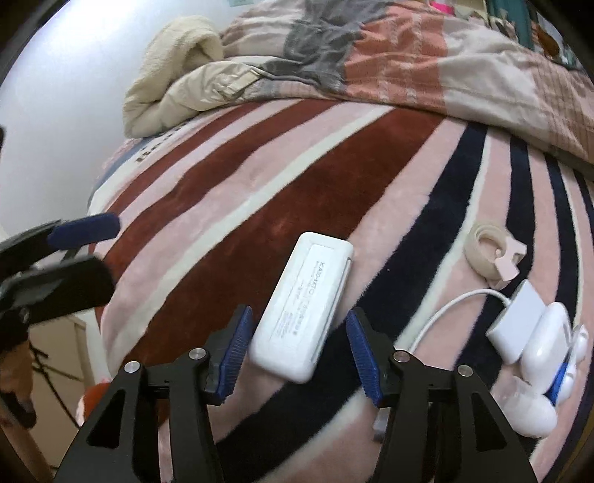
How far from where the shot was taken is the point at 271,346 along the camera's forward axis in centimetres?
10.6

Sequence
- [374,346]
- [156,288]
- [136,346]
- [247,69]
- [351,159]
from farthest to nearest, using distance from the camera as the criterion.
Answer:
[247,69]
[351,159]
[156,288]
[136,346]
[374,346]

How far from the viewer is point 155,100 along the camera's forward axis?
1.318ft

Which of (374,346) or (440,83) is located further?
(440,83)

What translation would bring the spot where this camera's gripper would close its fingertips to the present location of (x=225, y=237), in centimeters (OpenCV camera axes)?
(-5.5, -4.8, 4.3)

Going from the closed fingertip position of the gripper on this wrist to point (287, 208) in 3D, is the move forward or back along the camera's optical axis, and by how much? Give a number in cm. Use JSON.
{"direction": "forward", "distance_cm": 4.6}

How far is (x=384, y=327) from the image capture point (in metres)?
0.111

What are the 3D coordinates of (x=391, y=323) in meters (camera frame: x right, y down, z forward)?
(0.051, 0.038, 0.111)

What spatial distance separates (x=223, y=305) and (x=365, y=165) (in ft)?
0.530

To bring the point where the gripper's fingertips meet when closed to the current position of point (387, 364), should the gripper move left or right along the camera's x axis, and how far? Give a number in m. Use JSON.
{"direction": "right", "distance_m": 0.032}

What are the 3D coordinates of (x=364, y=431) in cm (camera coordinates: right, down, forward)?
(3.3, 8.6, 8.2)

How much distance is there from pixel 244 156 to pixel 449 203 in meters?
0.213

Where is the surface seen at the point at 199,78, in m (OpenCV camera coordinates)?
(-0.199, -0.363, 0.341)

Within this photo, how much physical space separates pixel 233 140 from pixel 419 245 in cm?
26.2

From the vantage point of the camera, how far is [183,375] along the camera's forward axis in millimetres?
63

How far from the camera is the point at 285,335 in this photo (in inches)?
4.25

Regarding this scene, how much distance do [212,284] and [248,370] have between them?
6.4cm

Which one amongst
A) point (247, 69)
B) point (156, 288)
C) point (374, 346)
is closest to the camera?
point (374, 346)

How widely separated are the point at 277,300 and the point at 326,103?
315mm

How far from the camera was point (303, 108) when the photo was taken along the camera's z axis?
296mm

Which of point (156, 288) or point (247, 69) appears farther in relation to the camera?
point (247, 69)

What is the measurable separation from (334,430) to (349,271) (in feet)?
0.297

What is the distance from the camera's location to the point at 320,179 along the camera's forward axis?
0.612 feet

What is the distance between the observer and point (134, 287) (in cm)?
16.8

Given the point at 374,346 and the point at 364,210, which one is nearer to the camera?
the point at 374,346

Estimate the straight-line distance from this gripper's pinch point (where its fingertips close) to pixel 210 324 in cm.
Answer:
5.5

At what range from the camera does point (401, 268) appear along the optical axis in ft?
0.415
